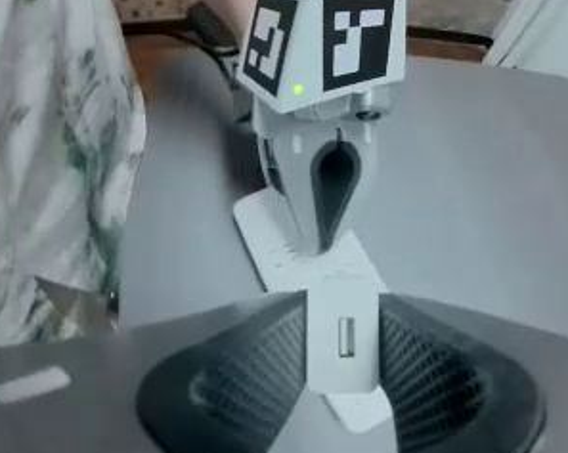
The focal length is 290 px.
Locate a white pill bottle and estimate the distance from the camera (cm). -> Not found
dist the point at (197,150) to the white plastic power strip at (282,243)? -> 13.6 cm
Please report the distance between the lens and the grey table at (532,188). -> 28.7 cm
Can you see a small white block-shaped charger? -> Yes
